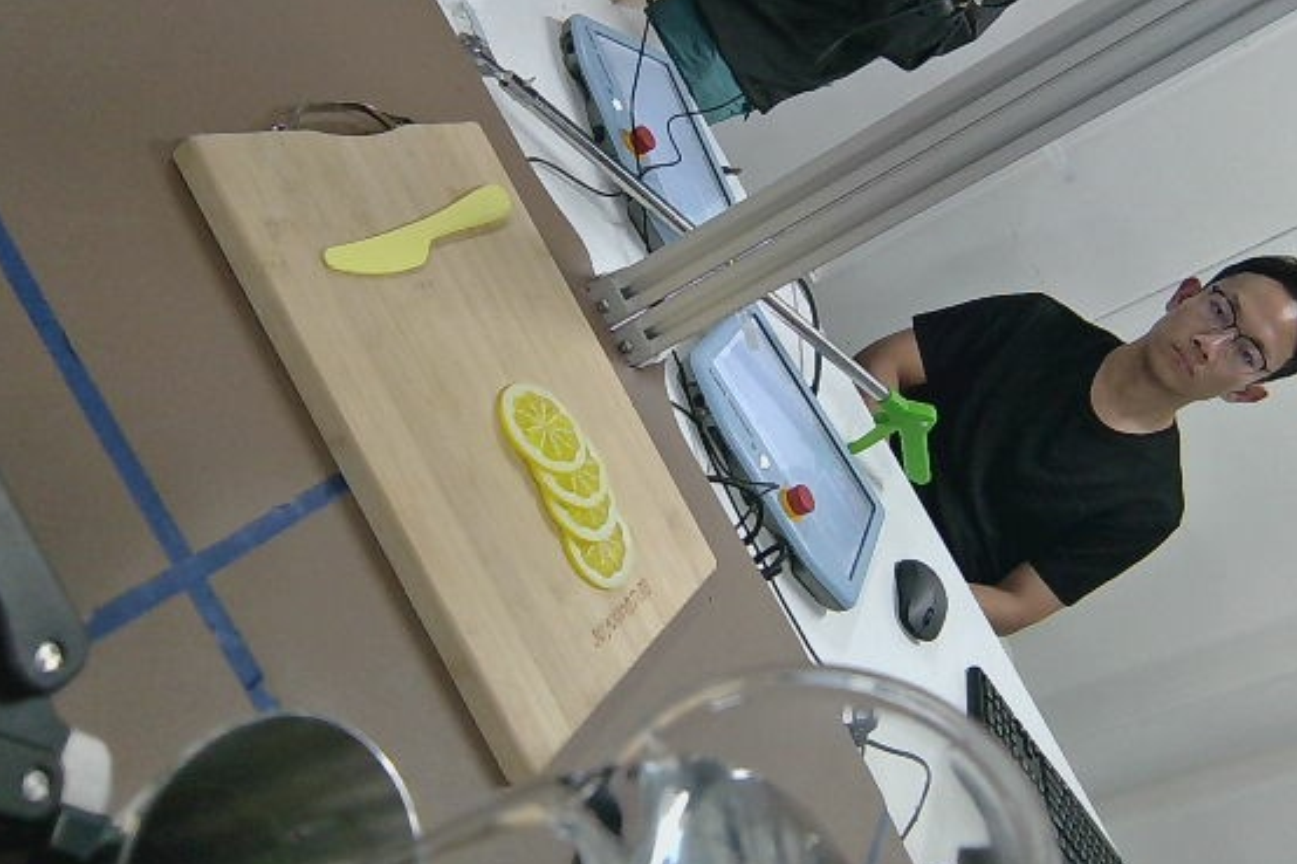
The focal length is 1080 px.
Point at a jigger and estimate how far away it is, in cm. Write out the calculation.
Pixel: (270, 797)
Opposite edges: (153, 796), (408, 796)
Size in the image = 408 − 153 = 255 px
True size ≈ 5.1 cm
Distance from the camera = focal length × true size ÷ size in the image = 1080 × 5.1 ÷ 255 = 21.6 cm
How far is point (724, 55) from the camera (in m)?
1.661
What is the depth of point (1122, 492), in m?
1.653
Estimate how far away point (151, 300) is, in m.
0.452
